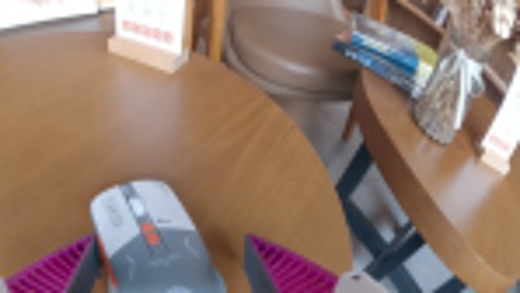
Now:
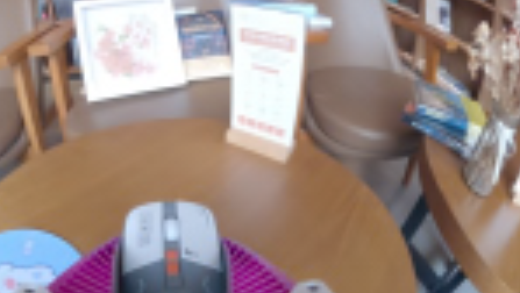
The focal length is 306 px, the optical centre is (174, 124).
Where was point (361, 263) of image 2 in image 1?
[262, 197]
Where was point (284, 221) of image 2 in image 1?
[157, 135]
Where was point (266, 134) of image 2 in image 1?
[153, 41]
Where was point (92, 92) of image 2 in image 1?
out of view
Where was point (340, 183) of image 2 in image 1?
[242, 98]
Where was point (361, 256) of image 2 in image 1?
[263, 188]
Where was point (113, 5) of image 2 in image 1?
out of view
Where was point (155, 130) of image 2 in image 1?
[36, 43]
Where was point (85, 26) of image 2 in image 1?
out of view
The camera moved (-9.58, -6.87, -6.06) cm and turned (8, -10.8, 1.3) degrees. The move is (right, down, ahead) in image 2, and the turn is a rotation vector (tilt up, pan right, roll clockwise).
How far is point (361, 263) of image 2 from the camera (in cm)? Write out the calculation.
Match in image 1: (262, 197)
Lens distortion: too large to triangulate
Estimated depth ≈ 27.5 cm
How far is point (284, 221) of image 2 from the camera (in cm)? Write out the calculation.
Match in image 1: (157, 135)
Lens distortion: too large to triangulate
Estimated depth ≈ 34.6 cm
